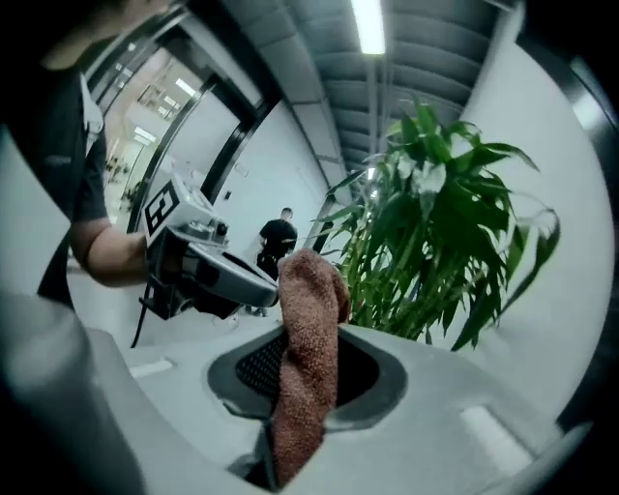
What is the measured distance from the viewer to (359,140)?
2.292 meters

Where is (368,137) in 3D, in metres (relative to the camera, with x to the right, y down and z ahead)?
(0.998, -1.951, 2.123)

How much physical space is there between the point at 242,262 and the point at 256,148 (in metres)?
2.571

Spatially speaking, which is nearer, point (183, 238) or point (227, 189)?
point (183, 238)

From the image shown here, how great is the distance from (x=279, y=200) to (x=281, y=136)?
4.201 feet

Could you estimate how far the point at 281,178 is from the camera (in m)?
2.791

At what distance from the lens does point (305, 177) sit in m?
3.414

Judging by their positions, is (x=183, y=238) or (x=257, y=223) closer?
(x=183, y=238)

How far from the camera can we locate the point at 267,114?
5.859ft

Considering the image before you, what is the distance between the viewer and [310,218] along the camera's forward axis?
14.940 ft

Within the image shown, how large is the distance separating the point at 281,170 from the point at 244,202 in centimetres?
102.9

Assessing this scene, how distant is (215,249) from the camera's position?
148 mm

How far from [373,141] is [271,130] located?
1.743 m

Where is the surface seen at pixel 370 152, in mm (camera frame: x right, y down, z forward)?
(1106, -1786, 2324)

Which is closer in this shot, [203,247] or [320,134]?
[203,247]

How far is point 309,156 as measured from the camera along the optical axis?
10.443 ft

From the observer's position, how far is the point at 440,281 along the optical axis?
223 millimetres

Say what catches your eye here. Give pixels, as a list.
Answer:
- rust-brown terry cloth (305, 359)
